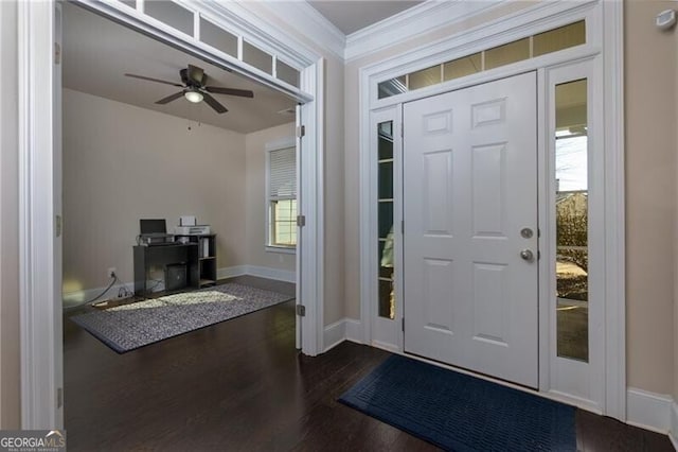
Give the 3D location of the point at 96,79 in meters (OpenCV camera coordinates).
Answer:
(-2.80, -1.70, 3.55)

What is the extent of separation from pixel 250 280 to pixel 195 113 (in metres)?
2.84

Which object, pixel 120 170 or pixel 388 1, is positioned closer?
pixel 388 1

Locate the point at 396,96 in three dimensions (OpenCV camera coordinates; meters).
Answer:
(0.48, -1.07, 2.53)

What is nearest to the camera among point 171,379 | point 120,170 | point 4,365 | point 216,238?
point 4,365

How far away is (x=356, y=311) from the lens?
9.09 ft

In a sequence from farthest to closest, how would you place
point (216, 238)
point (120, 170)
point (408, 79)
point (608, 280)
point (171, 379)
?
1. point (216, 238)
2. point (120, 170)
3. point (408, 79)
4. point (171, 379)
5. point (608, 280)

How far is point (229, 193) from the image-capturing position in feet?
18.8

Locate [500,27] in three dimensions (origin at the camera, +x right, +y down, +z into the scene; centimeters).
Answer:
(109, -134, 207)

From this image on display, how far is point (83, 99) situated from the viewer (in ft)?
12.9

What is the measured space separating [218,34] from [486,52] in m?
1.80

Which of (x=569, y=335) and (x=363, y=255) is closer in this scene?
(x=569, y=335)

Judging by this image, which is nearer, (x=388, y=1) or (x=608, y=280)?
(x=608, y=280)

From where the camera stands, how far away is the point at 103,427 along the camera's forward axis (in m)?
1.63

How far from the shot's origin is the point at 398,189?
253 cm

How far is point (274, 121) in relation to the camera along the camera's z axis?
518cm

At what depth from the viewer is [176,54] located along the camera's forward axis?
116 inches

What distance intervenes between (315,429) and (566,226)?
1894 millimetres

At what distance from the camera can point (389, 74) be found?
2.57m

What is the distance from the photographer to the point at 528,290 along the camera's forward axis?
6.56 ft

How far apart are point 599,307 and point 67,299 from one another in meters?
5.27

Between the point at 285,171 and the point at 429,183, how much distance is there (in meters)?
3.52

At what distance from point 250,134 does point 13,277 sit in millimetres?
5128
